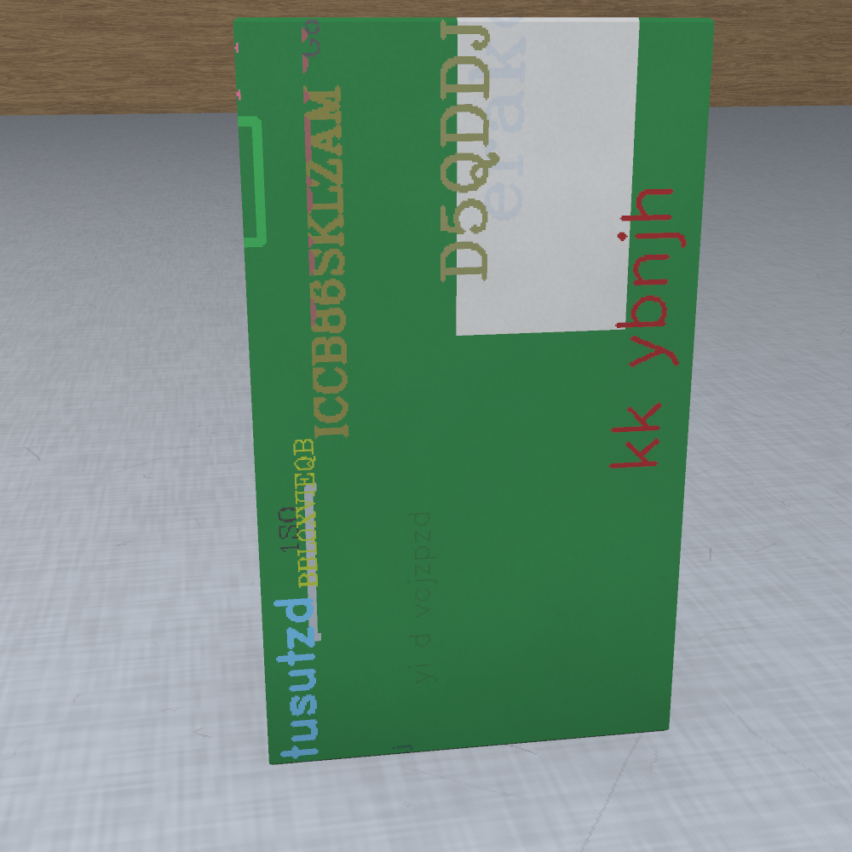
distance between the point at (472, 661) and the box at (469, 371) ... 66 mm
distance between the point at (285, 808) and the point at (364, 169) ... 132 mm
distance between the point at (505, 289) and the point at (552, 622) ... 76 mm
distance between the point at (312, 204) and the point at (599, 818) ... 137 mm
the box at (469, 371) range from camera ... 244 mm
